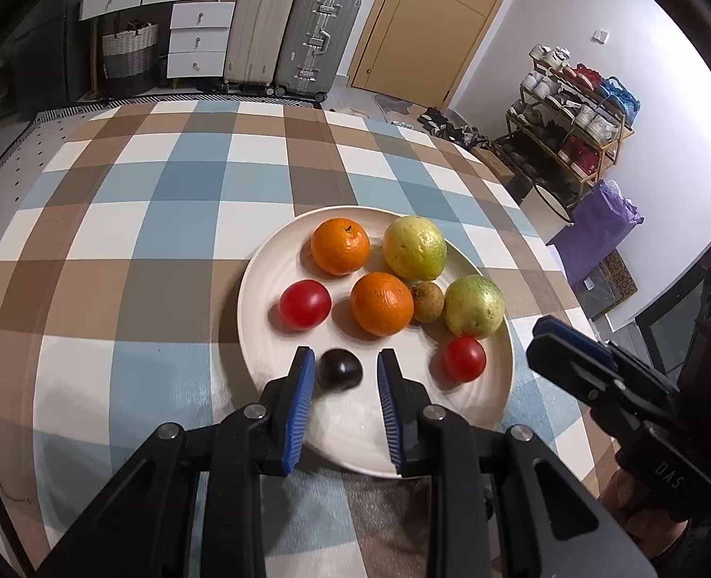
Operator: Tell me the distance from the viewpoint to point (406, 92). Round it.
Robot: Close to 2.3 metres.
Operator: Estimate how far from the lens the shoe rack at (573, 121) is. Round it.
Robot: It's about 1.1 metres away.
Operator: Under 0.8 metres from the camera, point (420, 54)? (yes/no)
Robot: No
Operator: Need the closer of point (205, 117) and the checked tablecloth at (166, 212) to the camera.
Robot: The closer one is the checked tablecloth at (166, 212).
